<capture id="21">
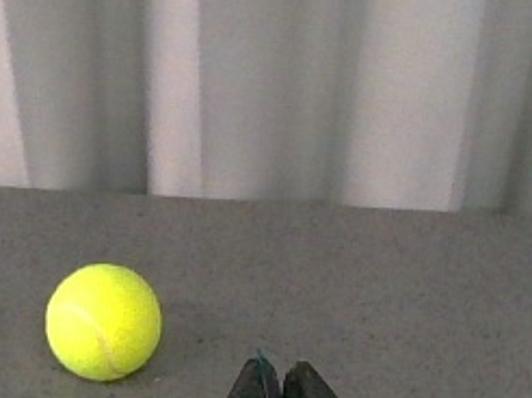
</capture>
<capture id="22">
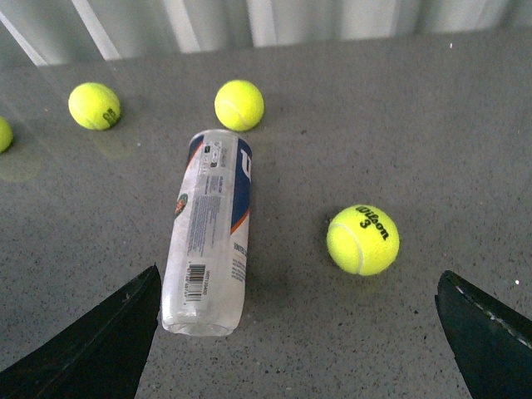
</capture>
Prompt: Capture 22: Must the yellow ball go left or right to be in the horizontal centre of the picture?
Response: left

